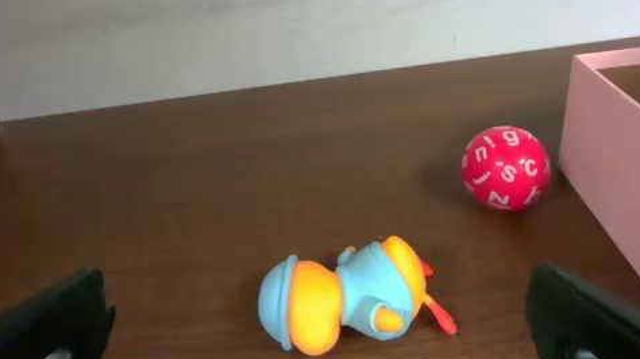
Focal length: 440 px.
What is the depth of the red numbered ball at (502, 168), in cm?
31.3
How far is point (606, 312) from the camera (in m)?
0.07
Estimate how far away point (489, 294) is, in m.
0.28
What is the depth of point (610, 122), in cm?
28.2
